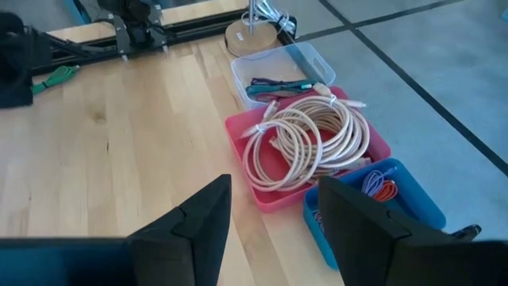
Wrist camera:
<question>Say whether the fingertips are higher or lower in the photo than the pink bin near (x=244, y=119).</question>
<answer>Lower</answer>
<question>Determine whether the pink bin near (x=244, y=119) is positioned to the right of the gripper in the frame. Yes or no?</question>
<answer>No</answer>
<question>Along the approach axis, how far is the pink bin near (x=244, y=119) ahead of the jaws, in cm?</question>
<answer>38.3</answer>
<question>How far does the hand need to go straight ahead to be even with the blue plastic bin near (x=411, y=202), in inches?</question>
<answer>10.6</answer>
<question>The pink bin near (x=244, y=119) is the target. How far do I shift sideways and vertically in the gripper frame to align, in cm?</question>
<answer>2.7 left and 7.9 down</answer>
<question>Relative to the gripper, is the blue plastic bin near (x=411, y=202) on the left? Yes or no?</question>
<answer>No</answer>
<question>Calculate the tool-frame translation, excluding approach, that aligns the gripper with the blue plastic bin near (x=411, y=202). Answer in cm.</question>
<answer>25.6 right and 19.0 down</answer>
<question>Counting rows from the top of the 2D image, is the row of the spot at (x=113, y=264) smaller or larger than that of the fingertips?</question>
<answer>Larger</answer>
